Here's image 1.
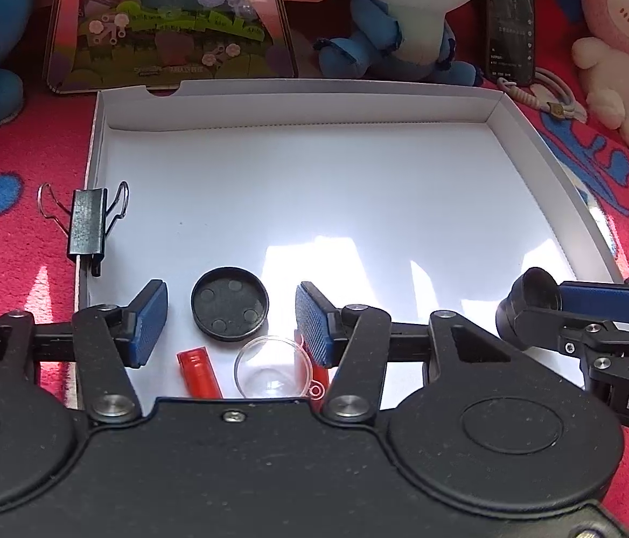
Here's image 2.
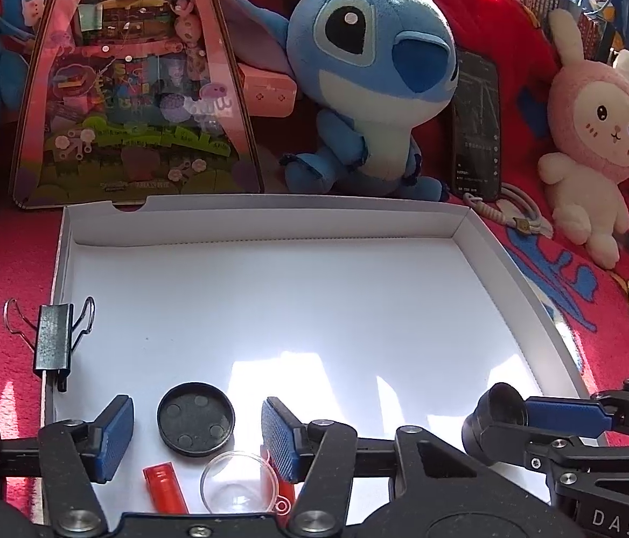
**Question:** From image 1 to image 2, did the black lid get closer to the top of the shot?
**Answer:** no

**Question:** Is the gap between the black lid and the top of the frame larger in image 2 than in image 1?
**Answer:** yes

